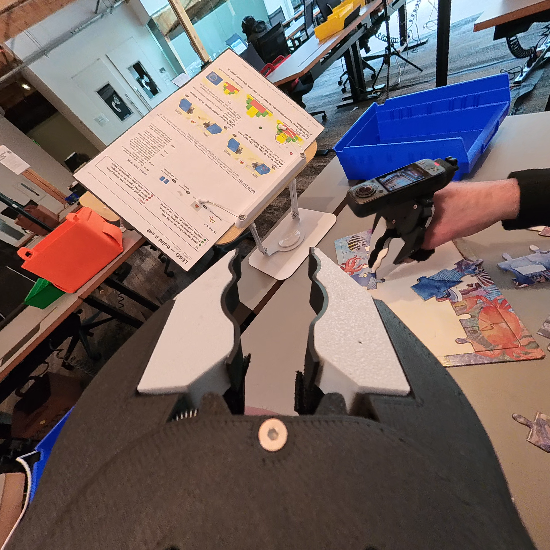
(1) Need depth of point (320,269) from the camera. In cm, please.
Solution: 11.2 centimetres.
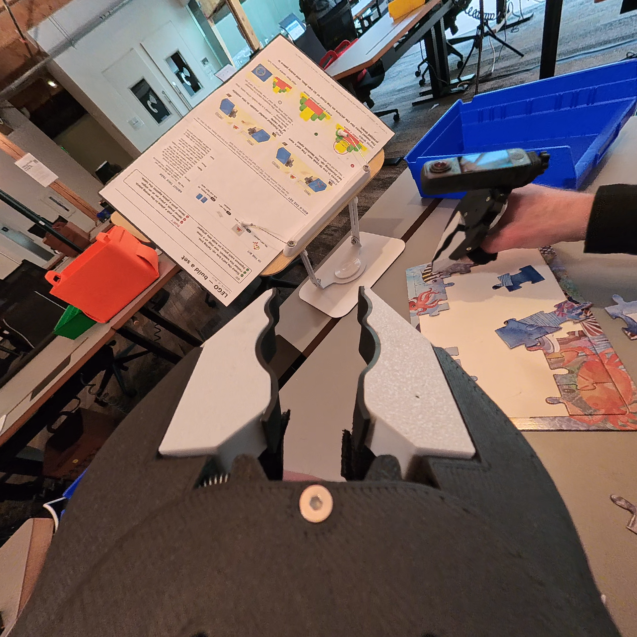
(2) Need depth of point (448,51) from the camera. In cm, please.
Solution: 280.8 centimetres.
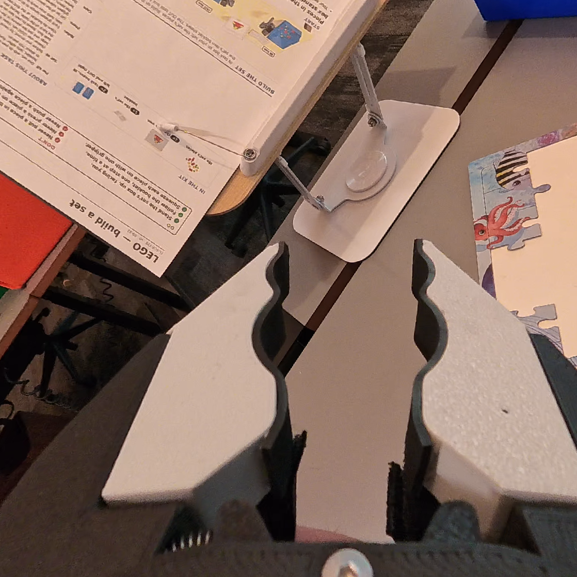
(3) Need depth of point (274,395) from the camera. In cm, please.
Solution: 7.9 centimetres.
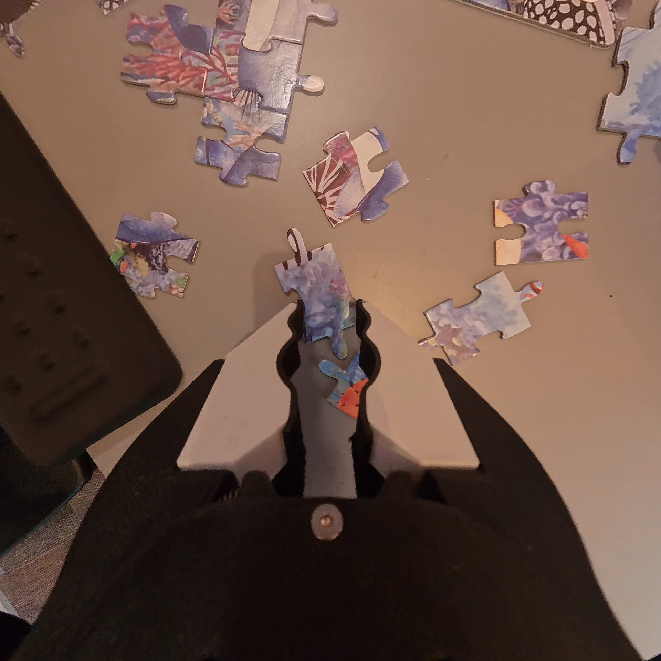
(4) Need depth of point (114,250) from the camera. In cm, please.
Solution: 16.0 centimetres.
